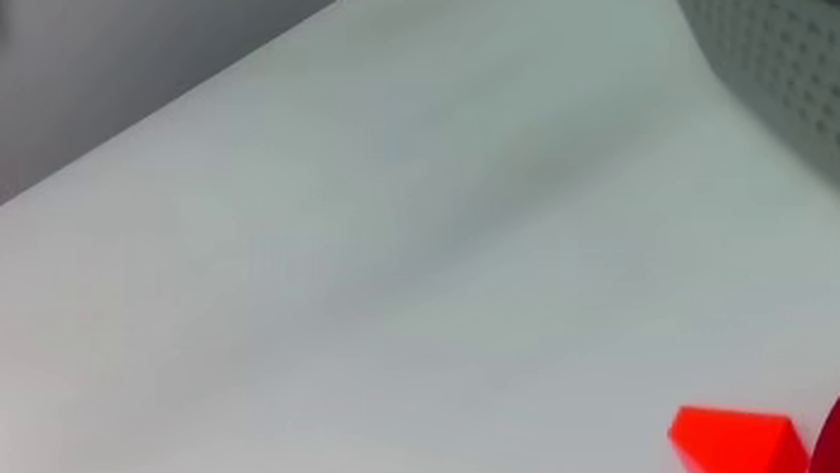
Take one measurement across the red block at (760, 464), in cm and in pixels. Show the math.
Real span ≈ 3.0 cm
Opposite edges: (682, 457), (804, 468)
Span in pixels = √((804 - 682)² + (468 - 457)²) = 122 px
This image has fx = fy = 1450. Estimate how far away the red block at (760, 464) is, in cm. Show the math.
Depth = focal length × real span / span in pixels = 1450 × 3.0 / 122 = 35.7 cm
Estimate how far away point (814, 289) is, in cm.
41.5
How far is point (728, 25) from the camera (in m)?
0.447
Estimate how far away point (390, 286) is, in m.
0.511
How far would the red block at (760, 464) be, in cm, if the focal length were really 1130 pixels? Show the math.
Depth = focal length × real span / span in pixels = 1130 × 3.0 / 122 = 27.8 cm
